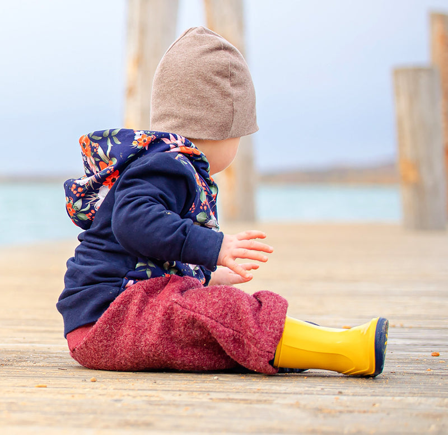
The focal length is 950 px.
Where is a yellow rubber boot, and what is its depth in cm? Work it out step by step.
Pixel: (334, 347)
Opposite edges: (276, 347), (385, 347)
Size in the image = 385 - 276 = 109 px
Real size ≈ 14.1 cm
Depth = focal length * real size / size in the image = 950 * 14.1 / 109 = 122.9 cm
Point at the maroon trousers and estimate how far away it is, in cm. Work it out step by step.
Pixel: (183, 329)
Opposite edges: (67, 336), (284, 322)
Size in the image = sqrt((284 - 67)^2 + (336 - 322)^2) = 217 px
Real size ≈ 28.5 cm
Depth = focal length * real size / size in the image = 950 * 28.5 / 217 = 124.8 cm
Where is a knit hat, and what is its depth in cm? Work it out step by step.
Pixel: (203, 89)
Opposite edges: (180, 37), (227, 138)
Size in the image = sqrt((227 - 180)^2 + (138 - 37)^2) = 111 px
Real size ≈ 16.3 cm
Depth = focal length * real size / size in the image = 950 * 16.3 / 111 = 139.5 cm
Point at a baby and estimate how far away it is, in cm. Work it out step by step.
Pixel: (183, 242)
Opposite edges: (166, 52), (219, 368)
Size in the image = sqrt((219 - 166)^2 + (368 - 52)^2) = 320 px
Real size ≈ 43.0 cm
Depth = focal length * real size / size in the image = 950 * 43.0 / 320 = 127.7 cm
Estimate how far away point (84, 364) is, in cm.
130.3
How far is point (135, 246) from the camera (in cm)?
122.6
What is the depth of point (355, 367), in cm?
121.6
